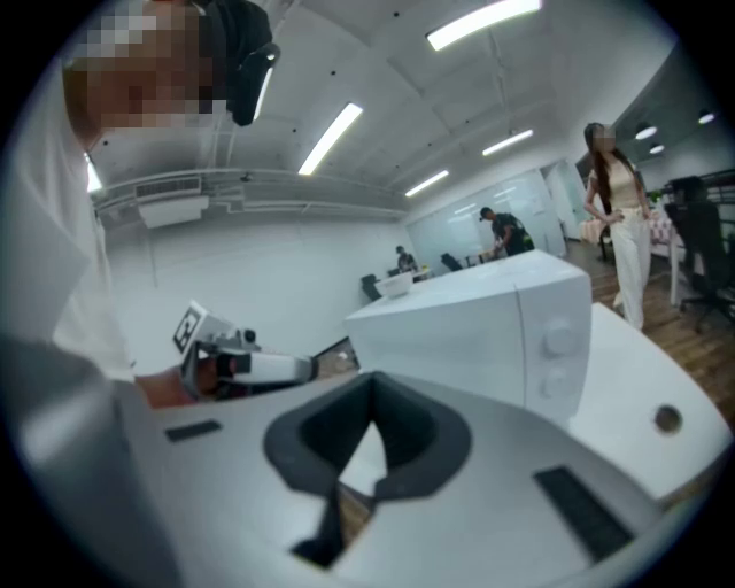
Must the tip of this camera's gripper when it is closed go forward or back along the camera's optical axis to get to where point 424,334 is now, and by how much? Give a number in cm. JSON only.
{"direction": "forward", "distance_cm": 18.3}

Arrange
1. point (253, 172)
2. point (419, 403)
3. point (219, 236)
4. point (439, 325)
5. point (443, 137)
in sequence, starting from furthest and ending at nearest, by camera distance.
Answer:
point (443, 137) → point (219, 236) → point (253, 172) → point (439, 325) → point (419, 403)

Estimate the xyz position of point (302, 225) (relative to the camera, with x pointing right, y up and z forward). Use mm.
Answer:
(-1452, 1324, 3363)

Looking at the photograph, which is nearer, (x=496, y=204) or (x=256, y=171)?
(x=256, y=171)

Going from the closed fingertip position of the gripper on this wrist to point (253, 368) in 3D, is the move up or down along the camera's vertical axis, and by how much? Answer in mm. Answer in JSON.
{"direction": "down", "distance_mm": 21}

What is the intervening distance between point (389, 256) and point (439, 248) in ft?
5.326

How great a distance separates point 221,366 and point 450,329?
30.8 cm

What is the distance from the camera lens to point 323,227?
3679 millimetres

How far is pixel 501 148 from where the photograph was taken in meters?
3.252

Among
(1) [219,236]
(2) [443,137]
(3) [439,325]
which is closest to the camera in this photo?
(3) [439,325]

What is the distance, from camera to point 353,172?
392.7 centimetres

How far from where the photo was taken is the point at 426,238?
5281mm

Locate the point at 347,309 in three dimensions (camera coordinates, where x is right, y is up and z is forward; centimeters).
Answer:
(-51.2, -42.6, 354.8)

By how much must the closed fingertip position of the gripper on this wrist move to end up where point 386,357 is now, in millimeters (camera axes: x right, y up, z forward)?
(38, -96, 254)

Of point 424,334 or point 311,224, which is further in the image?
point 311,224

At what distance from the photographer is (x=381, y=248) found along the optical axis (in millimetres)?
4711

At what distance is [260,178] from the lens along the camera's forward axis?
2466 millimetres

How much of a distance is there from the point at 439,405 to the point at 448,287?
310mm

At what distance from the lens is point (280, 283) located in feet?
9.265

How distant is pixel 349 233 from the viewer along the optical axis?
13.510 ft

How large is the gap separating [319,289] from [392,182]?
3.735 m

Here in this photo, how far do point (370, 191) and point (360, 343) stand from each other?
5087 mm

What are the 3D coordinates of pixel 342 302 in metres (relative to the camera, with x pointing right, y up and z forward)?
(-0.602, -0.280, 3.516)

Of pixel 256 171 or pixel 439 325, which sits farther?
pixel 256 171

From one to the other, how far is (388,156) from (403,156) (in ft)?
1.495

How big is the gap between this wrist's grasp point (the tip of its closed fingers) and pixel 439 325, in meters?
0.200

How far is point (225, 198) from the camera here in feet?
6.362
